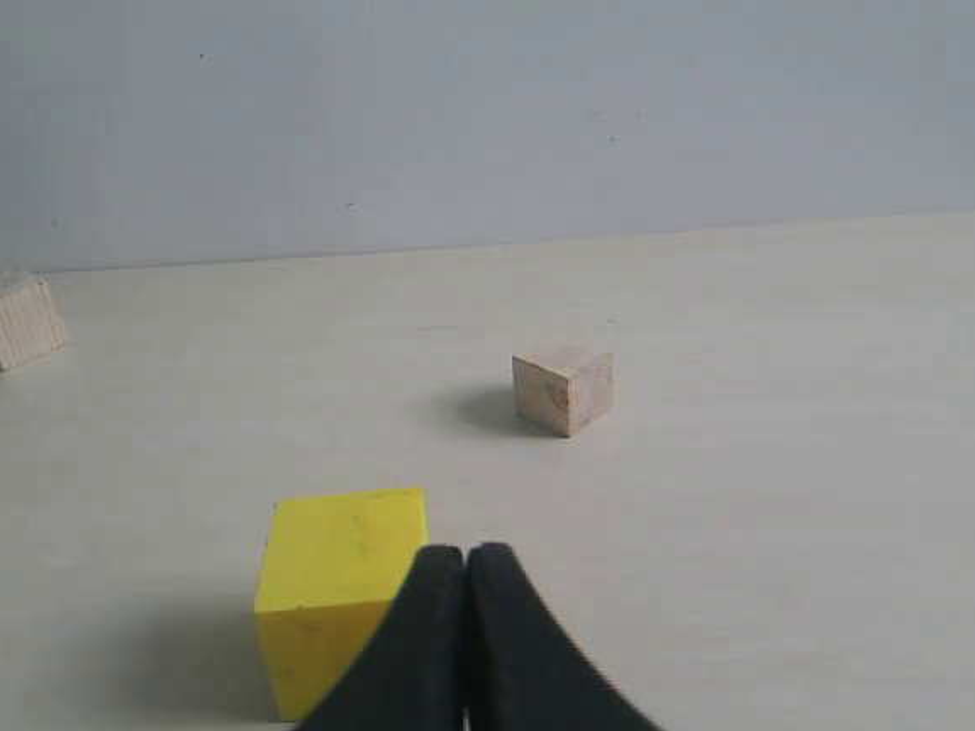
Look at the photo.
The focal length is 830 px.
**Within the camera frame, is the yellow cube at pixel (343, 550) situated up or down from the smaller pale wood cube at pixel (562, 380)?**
down

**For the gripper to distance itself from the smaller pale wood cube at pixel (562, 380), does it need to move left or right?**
left

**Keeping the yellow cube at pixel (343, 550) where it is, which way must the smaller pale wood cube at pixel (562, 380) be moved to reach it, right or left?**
left

